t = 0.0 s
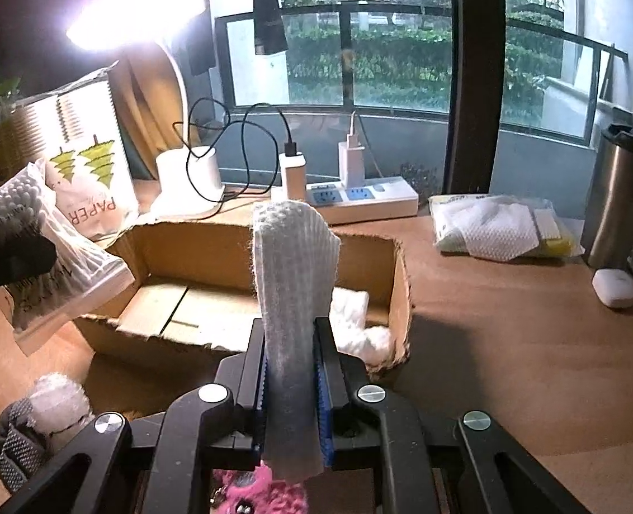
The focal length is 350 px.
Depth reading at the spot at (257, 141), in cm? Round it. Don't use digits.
fifty-four centimetres
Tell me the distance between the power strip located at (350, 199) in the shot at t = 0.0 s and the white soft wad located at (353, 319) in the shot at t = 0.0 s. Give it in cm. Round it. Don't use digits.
twenty-four centimetres
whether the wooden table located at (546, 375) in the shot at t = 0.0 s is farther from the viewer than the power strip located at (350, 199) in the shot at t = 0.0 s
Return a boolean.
false
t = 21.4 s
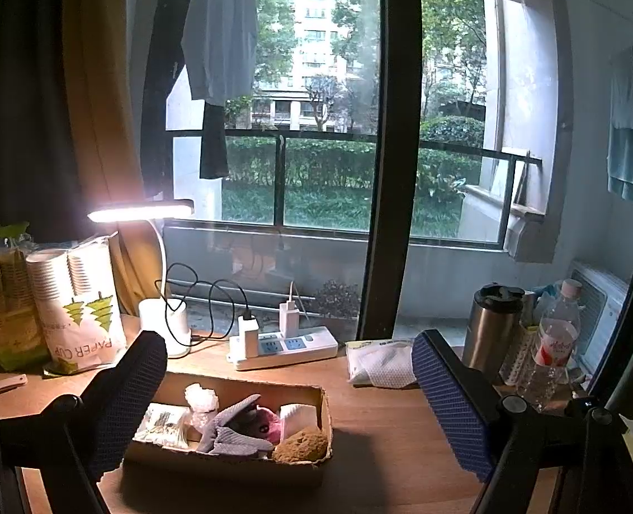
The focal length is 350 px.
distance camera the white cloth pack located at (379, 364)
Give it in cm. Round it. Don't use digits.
fifty-five centimetres
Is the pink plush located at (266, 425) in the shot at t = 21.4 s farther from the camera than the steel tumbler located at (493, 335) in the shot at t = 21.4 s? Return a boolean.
false
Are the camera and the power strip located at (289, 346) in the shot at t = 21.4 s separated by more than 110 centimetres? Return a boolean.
false
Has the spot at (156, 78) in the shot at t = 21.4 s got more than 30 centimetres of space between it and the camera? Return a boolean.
true
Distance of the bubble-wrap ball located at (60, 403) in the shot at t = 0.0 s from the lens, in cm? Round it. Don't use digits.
sixteen centimetres
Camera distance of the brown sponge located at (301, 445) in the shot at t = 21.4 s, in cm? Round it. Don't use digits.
thirty-five centimetres
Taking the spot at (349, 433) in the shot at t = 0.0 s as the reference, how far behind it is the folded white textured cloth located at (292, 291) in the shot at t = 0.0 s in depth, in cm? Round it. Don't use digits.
four centimetres
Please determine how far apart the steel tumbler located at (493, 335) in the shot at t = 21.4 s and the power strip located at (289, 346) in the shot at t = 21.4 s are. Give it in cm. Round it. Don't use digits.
thirty-five centimetres
